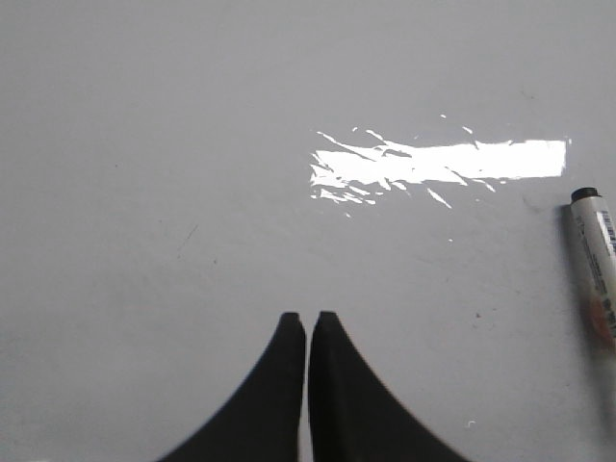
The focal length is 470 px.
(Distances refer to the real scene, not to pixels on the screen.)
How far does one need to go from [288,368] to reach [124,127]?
23.5cm

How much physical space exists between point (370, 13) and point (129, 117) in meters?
0.165

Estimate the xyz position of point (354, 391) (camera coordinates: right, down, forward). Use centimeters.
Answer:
(0.8, 3.0, 7.9)

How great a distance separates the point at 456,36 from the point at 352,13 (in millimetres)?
68

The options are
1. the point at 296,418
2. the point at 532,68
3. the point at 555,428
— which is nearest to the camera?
the point at 296,418

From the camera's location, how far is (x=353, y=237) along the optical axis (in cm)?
26.5

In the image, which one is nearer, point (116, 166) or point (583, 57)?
point (116, 166)

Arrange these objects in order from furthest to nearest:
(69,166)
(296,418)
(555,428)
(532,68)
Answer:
(532,68) > (69,166) > (555,428) > (296,418)

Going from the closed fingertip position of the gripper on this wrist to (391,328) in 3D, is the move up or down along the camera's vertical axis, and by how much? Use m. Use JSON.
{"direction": "down", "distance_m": 0.028}

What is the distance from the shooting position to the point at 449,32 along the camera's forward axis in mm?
306

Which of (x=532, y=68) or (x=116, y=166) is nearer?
(x=116, y=166)

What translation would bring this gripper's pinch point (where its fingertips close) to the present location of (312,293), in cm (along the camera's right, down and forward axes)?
(0.2, 1.1, 13.9)

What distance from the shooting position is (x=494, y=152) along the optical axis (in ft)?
0.924

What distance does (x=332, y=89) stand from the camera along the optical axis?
0.958 feet

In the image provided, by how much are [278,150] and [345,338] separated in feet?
0.630

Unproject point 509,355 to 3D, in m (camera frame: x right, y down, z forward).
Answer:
(0.104, 0.074, 0.247)

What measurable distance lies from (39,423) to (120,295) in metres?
0.070

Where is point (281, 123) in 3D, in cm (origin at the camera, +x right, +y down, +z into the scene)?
(-1.6, -5.3, 28.5)

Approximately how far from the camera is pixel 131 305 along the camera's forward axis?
0.828ft

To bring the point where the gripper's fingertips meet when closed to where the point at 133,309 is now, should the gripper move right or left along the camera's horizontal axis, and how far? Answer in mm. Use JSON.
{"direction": "left", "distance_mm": 92}

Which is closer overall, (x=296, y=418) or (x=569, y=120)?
(x=296, y=418)

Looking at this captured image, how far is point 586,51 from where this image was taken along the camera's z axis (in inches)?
11.97

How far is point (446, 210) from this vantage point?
0.270 metres

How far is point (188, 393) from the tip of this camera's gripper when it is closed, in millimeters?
149

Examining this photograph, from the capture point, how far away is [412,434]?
6.8cm

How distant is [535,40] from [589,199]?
11.3cm

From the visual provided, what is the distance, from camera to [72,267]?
258mm
